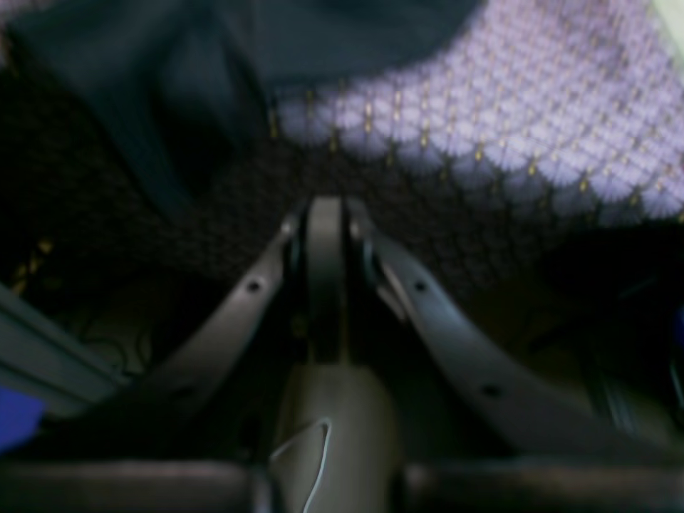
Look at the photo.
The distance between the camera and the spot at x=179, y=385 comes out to 2.3 in.
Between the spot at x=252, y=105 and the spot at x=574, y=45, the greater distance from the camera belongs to the spot at x=574, y=45.
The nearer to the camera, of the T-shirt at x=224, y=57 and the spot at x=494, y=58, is the T-shirt at x=224, y=57.
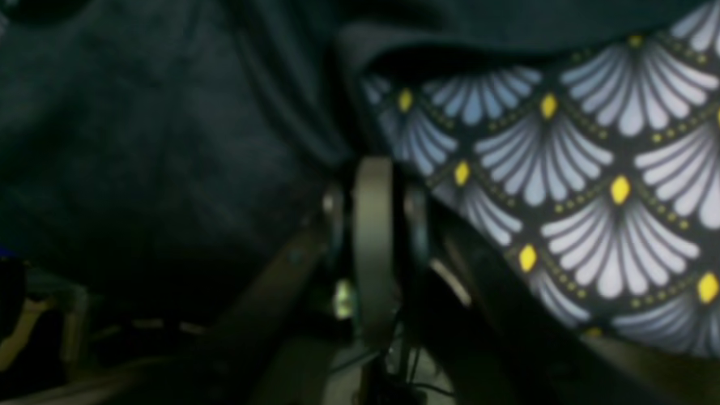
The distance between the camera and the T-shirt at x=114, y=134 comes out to 6.1 in.
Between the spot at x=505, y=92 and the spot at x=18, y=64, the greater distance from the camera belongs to the spot at x=18, y=64.
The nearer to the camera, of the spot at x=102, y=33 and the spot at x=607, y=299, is the spot at x=607, y=299.
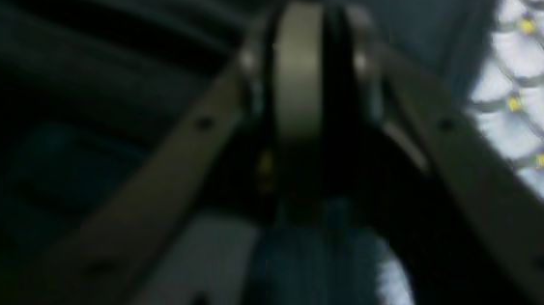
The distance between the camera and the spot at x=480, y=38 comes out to 8.9 in.
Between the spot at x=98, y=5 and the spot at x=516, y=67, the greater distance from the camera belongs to the spot at x=516, y=67.
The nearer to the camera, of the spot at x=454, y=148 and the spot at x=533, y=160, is the spot at x=454, y=148.
